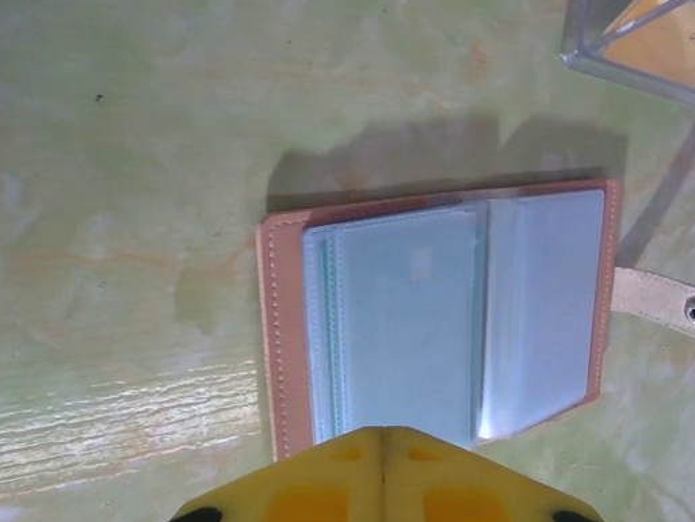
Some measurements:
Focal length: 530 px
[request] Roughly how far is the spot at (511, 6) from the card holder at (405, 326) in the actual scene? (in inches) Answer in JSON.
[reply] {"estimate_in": 4.6}
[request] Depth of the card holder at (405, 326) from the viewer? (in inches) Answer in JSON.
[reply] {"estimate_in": 6.9}
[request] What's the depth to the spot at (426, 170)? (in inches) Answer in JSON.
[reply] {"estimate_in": 7.0}
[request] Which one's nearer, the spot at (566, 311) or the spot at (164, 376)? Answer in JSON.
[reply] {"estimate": "spot at (164, 376)"}
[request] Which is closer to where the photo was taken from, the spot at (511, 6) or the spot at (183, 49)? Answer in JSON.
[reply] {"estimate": "spot at (183, 49)"}
